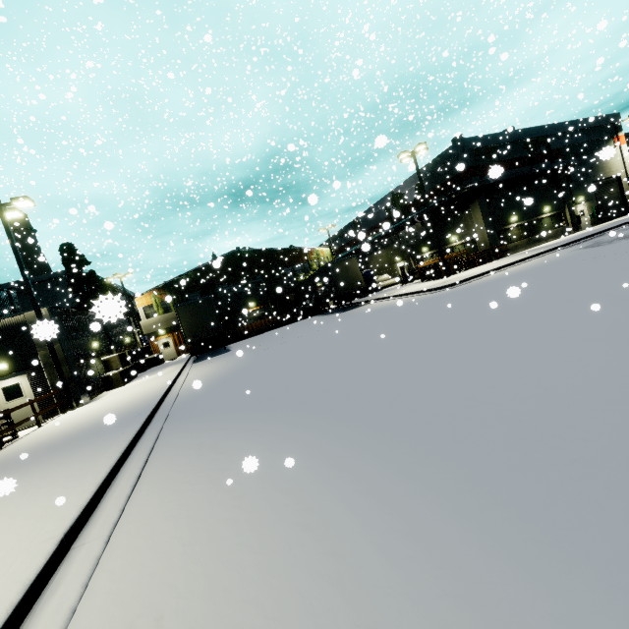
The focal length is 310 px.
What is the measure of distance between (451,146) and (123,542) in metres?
33.6

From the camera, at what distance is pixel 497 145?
28891 mm

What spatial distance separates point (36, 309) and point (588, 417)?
19014 millimetres

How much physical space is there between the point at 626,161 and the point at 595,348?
45805 mm

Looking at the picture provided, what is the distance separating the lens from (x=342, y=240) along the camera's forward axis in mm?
53094

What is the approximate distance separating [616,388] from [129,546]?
5.58 m

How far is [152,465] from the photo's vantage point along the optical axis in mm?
5520

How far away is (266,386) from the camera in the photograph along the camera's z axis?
28.3ft

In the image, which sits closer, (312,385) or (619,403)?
(619,403)

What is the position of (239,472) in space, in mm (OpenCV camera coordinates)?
(-1015, 2130, 4246)

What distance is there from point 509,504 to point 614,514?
61 cm

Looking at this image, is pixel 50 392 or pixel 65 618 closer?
pixel 65 618

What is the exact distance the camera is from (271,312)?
38969 millimetres

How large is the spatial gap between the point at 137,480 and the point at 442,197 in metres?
33.6

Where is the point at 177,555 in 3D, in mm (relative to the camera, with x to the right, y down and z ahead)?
(-1309, 2303, 3002)

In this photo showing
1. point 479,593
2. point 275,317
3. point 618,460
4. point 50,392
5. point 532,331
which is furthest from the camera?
point 275,317

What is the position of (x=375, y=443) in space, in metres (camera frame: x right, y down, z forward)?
(0.76, 1.61, 3.91)

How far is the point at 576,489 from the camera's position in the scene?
93.0 inches

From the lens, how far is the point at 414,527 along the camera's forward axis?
8.14 ft

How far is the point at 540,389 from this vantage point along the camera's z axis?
13.0ft

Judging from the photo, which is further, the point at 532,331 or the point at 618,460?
the point at 532,331

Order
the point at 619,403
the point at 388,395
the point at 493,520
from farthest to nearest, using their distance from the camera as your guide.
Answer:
the point at 388,395
the point at 619,403
the point at 493,520

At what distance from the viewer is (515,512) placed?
7.63ft
